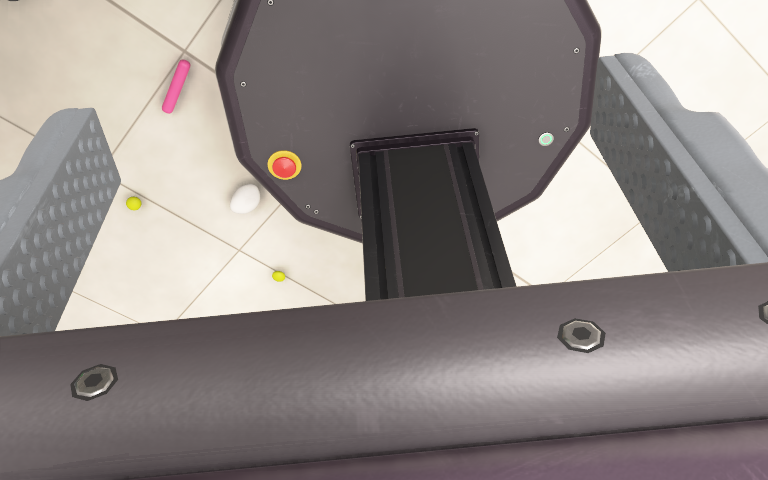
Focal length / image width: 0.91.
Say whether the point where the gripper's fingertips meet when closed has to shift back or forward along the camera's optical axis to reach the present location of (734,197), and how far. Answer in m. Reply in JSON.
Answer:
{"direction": "back", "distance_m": 0.053}

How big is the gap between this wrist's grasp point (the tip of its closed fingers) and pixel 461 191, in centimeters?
73.0

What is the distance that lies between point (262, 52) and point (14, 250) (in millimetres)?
824

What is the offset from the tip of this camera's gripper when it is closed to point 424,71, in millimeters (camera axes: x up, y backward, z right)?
(194, -766, 61)

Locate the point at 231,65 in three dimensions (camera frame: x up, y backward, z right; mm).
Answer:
(225, -908, -197)

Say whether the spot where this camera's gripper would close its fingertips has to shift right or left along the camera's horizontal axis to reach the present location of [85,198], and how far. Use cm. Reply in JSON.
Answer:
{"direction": "left", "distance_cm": 5.4}

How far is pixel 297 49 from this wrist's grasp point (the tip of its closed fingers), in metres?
0.775

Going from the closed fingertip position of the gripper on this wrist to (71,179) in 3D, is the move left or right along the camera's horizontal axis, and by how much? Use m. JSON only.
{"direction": "left", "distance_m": 0.055}

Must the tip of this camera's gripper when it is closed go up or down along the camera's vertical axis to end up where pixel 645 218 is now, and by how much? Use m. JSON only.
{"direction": "down", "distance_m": 0.023}

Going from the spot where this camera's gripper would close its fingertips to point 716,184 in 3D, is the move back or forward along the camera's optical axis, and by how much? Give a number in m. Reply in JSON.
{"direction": "back", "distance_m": 0.049}

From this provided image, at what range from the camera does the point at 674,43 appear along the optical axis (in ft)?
3.942

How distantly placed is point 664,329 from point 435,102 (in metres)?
0.906

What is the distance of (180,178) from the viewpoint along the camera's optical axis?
1.311 m

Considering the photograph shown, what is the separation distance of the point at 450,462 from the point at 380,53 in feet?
2.906

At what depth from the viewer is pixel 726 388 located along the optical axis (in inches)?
2.58

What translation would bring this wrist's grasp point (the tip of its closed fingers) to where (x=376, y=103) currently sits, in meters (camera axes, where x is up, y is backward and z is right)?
(0.157, -0.790, -0.002)

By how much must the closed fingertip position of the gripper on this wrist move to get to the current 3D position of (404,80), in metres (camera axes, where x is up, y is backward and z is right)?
(0.184, -0.772, 0.035)

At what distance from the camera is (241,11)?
0.869 meters

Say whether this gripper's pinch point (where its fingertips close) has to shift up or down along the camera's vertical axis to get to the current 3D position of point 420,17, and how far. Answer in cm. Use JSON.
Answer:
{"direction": "up", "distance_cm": 25.1}

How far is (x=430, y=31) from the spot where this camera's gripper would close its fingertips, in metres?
0.773
